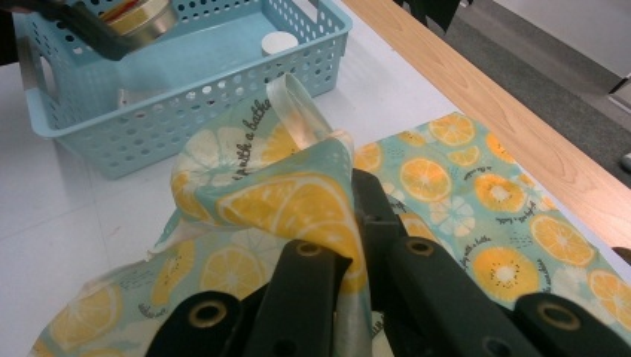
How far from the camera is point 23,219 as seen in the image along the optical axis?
0.967 feet

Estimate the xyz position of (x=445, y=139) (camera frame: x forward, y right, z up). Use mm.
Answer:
(342, 139, 41)

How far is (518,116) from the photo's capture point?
15.73 inches

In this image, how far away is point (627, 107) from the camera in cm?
125.2

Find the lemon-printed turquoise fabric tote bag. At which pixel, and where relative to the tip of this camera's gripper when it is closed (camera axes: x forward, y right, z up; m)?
(476, 194), offset (0.198, 0.147, -0.009)

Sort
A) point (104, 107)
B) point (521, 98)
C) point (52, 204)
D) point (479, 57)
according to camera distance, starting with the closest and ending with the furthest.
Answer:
point (52, 204) → point (104, 107) → point (521, 98) → point (479, 57)

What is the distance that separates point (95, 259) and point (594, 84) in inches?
68.93

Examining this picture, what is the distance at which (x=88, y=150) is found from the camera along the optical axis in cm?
27.2

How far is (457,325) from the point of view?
5.0 centimetres

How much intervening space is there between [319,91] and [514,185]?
0.742 feet

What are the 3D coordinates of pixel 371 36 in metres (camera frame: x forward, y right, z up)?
(0.448, 0.078, 0.197)

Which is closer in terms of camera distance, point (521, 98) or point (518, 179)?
point (518, 179)

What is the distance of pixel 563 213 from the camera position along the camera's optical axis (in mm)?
296

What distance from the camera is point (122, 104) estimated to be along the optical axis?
1.174 ft

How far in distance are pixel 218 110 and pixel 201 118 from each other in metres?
0.017

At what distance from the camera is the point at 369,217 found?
0.084m

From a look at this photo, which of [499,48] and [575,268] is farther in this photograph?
[499,48]

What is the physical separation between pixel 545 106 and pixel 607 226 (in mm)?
1160
